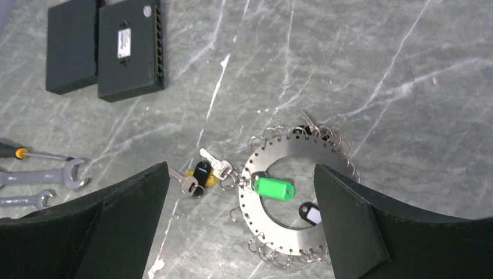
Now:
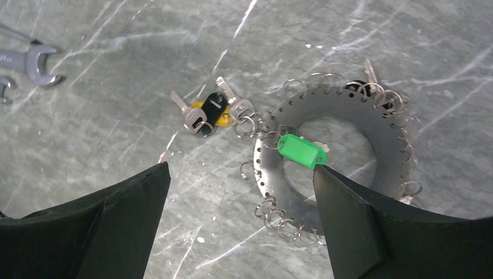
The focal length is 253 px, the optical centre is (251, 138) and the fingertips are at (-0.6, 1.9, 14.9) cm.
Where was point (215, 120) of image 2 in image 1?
[205, 182]
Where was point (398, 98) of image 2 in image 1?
[329, 131]
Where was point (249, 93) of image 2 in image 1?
[225, 156]
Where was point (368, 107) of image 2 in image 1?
[312, 142]
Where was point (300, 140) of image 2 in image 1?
[271, 180]
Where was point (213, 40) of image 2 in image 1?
[192, 125]
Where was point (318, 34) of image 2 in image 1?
[263, 101]
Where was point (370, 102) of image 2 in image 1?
[312, 138]
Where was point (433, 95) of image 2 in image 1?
[356, 121]
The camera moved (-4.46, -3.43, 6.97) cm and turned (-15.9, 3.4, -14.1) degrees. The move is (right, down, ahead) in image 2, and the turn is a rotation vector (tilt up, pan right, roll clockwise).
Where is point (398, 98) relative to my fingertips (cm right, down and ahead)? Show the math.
Match in image 1: (329, 131)
Lens distortion: small
Without the rotation = (329, 131) rotated by (15.9, -3.4, 14.1) degrees = (324, 78)
Shift in x = 324 − 398 = -74 px
Pixels from centre = 324 − 251 = 73 px
Depth = (focal length × move right − pixels from centre × move ahead) ÷ shift = (253 × (-4.46) − 73 × 6.97) ÷ (-74) = (-1128.38 − 508.81) ÷ (-74) = -1637.19 ÷ (-74) = 22.1 cm
Right of the camera ≈ 13.0 cm
Down from the camera ≈ -3.5 cm
From the fingertips = (right, down, depth) − fingertips = (13.0, -3.5, 22.1) − (-0.6, 1.9, 14.9) = (13.6, -5.4, 7.2) cm
Between the fingers? no
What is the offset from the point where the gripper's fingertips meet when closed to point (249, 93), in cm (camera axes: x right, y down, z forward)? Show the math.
Match in image 1: (225, 156)
Lens distortion: small
Without the rotation = (225, 156) rotated by (15.9, -3.4, 14.1) degrees = (214, 76)
Shift in x = 214 − 249 = -35 px
Pixels from centre = 214 − 251 = -37 px
Depth = (focal length × move right − pixels from centre × move ahead) ÷ shift = (253 × (-4.46) − (-37) × 6.97) ÷ (-35) = (-1128.38 − (-257.89)) ÷ (-35) = -870.49 ÷ (-35) = 24.9 cm
Right of the camera = (x − centre x) × depth ÷ focal length = (249 − 251) × 24.9 ÷ 253 = -0.2 cm
Down from the camera = (y − centre y) × depth ÷ focal length = (93 − 138) × 24.9 ÷ 253 = -4.4 cm
From the fingertips = (right, down, depth) − fingertips = (-0.2, -4.4, 24.9) − (-0.6, 1.9, 14.9) = (0.4, -6.3, 10.0) cm
Between the fingers? no
